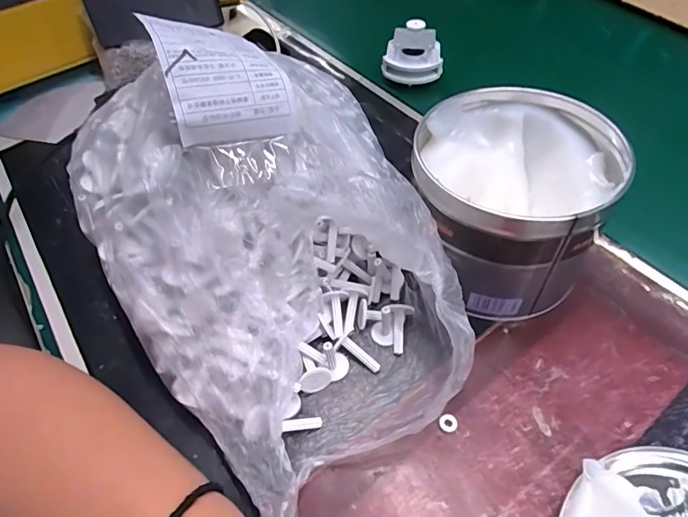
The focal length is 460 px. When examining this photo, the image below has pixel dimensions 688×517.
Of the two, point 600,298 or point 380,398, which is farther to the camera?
point 600,298

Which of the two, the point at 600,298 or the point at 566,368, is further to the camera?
the point at 600,298

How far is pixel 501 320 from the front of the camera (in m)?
0.322

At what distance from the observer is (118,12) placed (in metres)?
0.477

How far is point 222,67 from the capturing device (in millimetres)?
273

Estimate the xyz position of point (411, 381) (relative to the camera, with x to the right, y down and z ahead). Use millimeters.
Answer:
(43, 78, 295)

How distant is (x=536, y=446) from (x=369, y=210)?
0.552ft

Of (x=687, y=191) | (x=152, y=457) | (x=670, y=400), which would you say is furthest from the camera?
(x=687, y=191)

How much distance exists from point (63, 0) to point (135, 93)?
0.271 meters

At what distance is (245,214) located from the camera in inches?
11.51

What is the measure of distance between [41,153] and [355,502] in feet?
1.491

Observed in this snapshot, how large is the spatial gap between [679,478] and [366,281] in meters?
0.214

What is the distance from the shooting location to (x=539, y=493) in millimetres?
254

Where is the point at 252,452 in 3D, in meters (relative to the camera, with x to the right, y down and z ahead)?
(-0.050, 0.107, 0.255)

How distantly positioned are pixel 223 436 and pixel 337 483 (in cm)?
7.0

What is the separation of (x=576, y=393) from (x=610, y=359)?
0.119ft

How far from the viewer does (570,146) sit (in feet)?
1.036

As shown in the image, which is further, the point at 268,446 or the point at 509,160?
the point at 509,160

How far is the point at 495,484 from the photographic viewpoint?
0.258 metres

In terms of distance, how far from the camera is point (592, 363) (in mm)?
299

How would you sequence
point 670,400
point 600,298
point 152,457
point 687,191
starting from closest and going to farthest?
point 152,457 < point 670,400 < point 600,298 < point 687,191

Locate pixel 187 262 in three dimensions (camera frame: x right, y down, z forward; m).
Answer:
(-0.098, 0.003, 0.289)

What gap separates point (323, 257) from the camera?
1.045 ft
